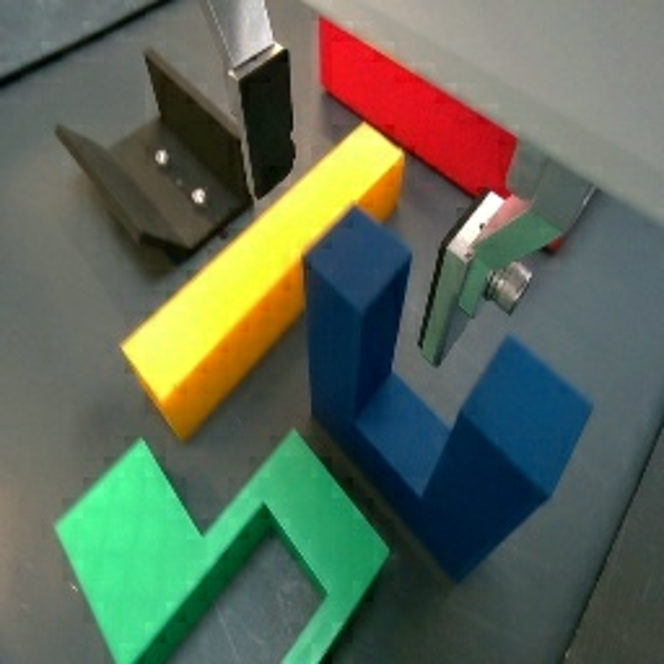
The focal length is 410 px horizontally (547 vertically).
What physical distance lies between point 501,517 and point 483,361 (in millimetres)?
123

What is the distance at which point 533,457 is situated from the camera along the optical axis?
11.7 centimetres

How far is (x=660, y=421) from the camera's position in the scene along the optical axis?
230mm

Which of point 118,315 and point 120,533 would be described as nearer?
point 120,533

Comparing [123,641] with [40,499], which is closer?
[123,641]

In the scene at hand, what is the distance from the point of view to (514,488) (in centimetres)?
12.2

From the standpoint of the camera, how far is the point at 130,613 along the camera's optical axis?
6.41 inches

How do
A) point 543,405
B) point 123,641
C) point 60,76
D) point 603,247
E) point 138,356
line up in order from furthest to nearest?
point 60,76, point 603,247, point 138,356, point 123,641, point 543,405

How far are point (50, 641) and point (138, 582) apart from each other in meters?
0.058

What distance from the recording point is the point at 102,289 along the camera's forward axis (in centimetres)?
27.5

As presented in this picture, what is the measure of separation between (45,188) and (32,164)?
0.096ft

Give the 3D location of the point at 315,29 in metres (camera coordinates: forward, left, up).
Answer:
(0.425, 0.010, 0.240)

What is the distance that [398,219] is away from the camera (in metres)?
0.302

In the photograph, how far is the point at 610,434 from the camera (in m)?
0.227

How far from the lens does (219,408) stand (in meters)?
0.235

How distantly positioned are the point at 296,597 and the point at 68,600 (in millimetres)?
109

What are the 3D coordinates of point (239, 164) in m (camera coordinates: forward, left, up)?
(0.280, 0.059, 0.087)

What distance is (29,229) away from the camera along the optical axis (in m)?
0.300

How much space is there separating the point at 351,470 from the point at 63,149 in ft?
1.045

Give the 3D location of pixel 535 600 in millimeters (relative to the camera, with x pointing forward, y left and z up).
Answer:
(191, -100, -96)

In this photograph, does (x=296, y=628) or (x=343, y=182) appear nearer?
(x=296, y=628)

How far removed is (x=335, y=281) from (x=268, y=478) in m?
0.082

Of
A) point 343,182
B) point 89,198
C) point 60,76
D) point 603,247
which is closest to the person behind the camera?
point 343,182
